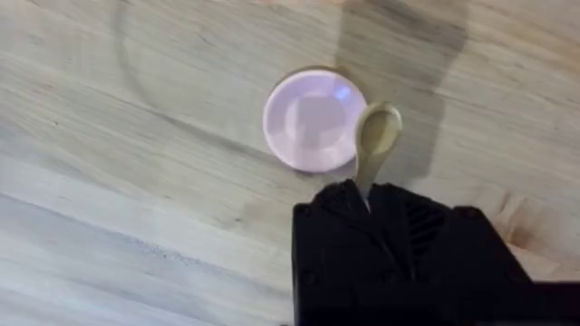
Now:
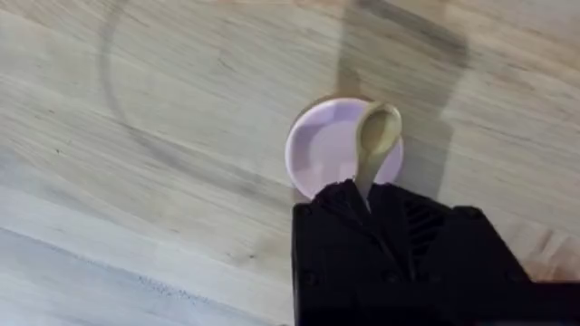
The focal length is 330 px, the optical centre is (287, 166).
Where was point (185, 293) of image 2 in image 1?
[179, 255]
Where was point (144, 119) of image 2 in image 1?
[134, 92]
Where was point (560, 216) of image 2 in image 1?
[517, 179]
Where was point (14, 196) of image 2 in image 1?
[19, 167]
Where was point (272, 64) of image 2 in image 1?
[248, 39]
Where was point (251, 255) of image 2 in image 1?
[237, 219]
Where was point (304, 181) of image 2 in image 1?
[282, 148]
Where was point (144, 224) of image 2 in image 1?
[138, 191]
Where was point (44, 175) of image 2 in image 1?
[46, 146]
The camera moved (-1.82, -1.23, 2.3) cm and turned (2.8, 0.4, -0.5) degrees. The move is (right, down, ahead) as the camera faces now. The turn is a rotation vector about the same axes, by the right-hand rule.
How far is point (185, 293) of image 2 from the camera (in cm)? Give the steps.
Same point in image 1: (179, 255)
Lens distortion: small
Without the rotation = (179, 255) rotated by (-2.8, -0.4, 0.5) degrees = (174, 272)
Shift in y = 272 - 293 = -21 px
Pixels from centre = 272 - 166 = 106 px
Depth = (focal length * move down - pixels from centre * move ahead) / shift = (330 * (-1.23) - 106 * 2.3) / (-21) = (-405.9 - 243.8) / (-21) = -649.7 / (-21) = 30.9 cm
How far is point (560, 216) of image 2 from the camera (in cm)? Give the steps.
Same point in image 1: (517, 179)
Lens distortion: small
Without the rotation = (517, 179) rotated by (-2.8, -0.4, 0.5) degrees = (514, 197)
Shift in x = 514 - 560 = -46 px
Pixels from centre = 514 - 287 = 227 px
Depth = (focal length * move right - pixels from centre * move ahead) / shift = (330 * (-1.82) - 227 * 2.3) / (-46) = (-600.6 - 522.1) / (-46) = -1122.7 / (-46) = 24.4 cm
